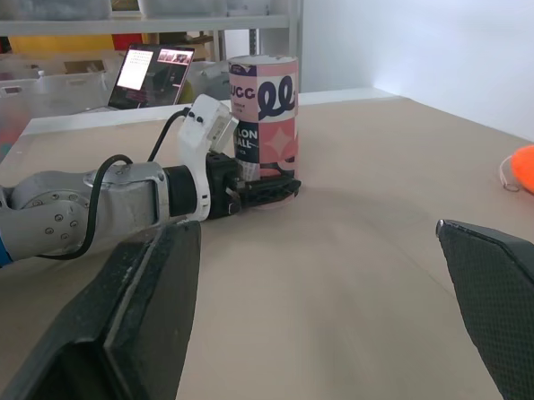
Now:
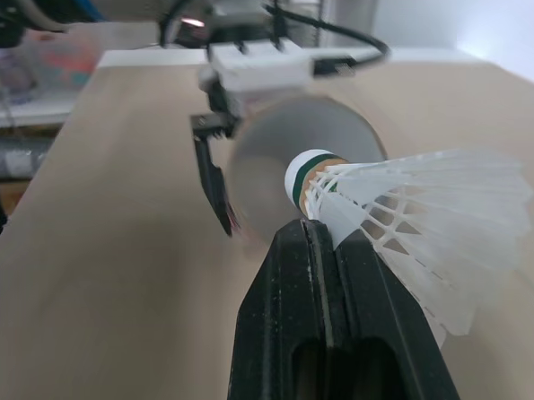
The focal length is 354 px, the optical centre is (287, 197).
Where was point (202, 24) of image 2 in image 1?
moved
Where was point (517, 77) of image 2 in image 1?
[427, 107]
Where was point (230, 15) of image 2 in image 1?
moved
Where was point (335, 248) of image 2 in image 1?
moved
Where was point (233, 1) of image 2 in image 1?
moved
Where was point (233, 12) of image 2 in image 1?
moved
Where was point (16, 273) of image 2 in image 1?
out of view
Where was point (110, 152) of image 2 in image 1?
hidden
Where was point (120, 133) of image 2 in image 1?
hidden
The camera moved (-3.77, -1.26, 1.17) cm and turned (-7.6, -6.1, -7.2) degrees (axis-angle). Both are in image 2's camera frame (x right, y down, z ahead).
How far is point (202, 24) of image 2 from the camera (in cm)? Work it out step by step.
Match in image 1: it moved, so can't triangulate
Depth by eye ≈ 23.9 cm
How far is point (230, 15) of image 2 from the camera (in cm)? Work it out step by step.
Match in image 1: it moved, so can't triangulate
Depth by eye ≈ 23.3 cm
